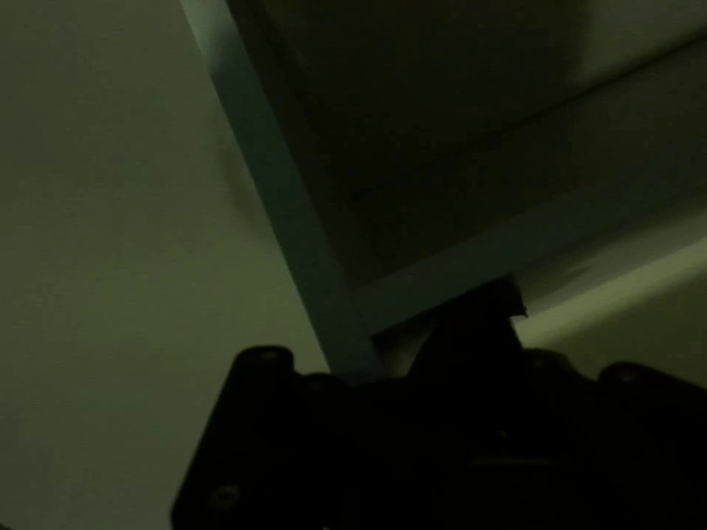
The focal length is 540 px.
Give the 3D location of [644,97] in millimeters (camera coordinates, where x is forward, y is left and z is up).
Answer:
(530, -294, 169)

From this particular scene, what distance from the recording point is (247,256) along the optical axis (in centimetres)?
53.5

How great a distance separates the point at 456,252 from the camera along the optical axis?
0.146 m

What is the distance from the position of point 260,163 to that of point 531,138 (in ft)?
1.478

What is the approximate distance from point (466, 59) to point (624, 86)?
23.9cm

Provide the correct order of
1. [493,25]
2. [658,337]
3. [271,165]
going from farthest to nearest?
[658,337] → [493,25] → [271,165]

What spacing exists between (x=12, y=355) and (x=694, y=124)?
2.281ft

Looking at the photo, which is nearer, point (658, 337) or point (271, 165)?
point (271, 165)

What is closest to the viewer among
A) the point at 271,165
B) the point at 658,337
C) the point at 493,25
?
the point at 271,165

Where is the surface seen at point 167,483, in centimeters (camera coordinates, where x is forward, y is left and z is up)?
(57.0, 19.1, -22.6)

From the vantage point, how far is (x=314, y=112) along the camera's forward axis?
1.267 feet

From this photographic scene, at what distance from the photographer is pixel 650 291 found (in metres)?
0.502

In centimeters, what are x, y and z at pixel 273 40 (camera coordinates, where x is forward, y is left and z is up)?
(30.2, 4.4, 12.4)

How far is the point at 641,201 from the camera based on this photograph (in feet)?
0.459

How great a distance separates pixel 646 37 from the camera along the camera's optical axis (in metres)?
0.477

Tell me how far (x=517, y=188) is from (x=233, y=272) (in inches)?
11.56

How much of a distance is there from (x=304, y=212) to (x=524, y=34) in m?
0.326

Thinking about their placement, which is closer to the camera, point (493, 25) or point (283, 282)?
point (493, 25)

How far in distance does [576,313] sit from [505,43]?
26.3 centimetres

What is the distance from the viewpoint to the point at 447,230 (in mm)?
537

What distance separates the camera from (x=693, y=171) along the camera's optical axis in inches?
5.46

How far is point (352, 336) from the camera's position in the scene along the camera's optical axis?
0.142 m

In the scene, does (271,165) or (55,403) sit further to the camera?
(55,403)
